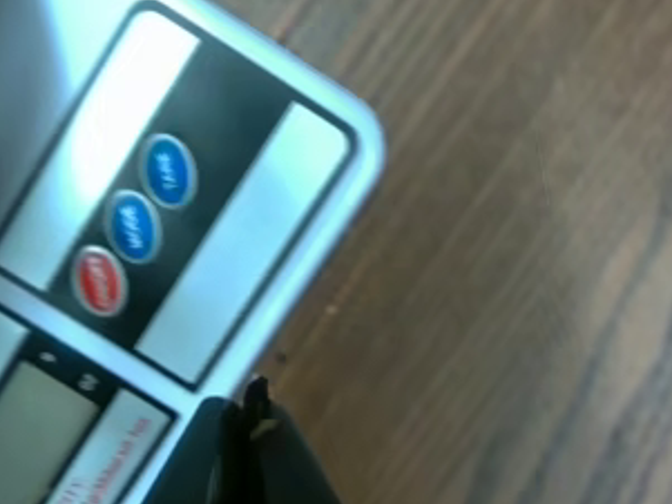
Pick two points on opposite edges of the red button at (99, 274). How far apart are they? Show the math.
True size ≈ 1.5 cm
Endpoints: (99, 248), (99, 315)
Size in pixels = 315 − 248 = 67 px
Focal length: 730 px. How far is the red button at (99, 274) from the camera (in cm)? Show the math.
Depth = focal length × true size / size in pixels = 730 × 1.5 / 67 = 16.3 cm
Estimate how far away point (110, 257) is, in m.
0.16
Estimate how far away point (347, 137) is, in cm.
15.3
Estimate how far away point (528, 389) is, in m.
0.17
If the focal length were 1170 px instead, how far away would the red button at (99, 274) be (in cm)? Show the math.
Depth = focal length × true size / size in pixels = 1170 × 1.5 / 67 = 26.2 cm
